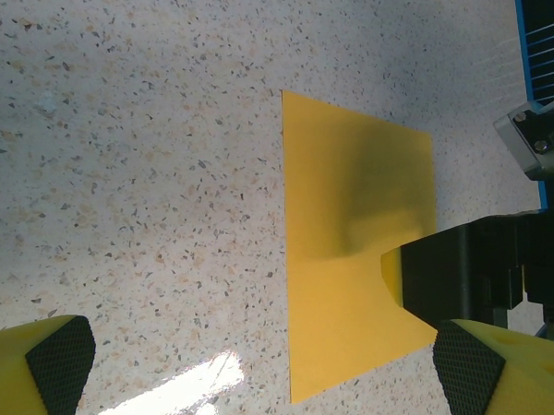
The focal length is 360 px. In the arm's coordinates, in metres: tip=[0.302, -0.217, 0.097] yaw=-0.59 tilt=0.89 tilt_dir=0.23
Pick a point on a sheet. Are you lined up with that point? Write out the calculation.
Sheet: pixel (341, 286)
Going straight down, the gripper lands at: (139, 299)
Error right in the image ≈ 0.140 m
Error up in the image ≈ -0.002 m
Image right, in the arm's axes = (cos(yaw), sin(yaw)) = (cos(-0.59), sin(-0.59)) = (0.831, -0.556)
Image up, in the arm's axes = (-sin(yaw), cos(yaw)) = (0.556, 0.831)
Move = error right · image right + error up · image up = 0.140 · (0.831, -0.556) + (-0.002) · (0.556, 0.831) = (0.115, -0.080) m
Goal = tip + move = (0.302, -0.217) + (0.115, -0.080) = (0.417, -0.297) m
Length of the move = √(0.115² + (-0.080)²) = 0.140 m
Lined up (within 0.02 m)? 0.140 ≥ 0.02, so no
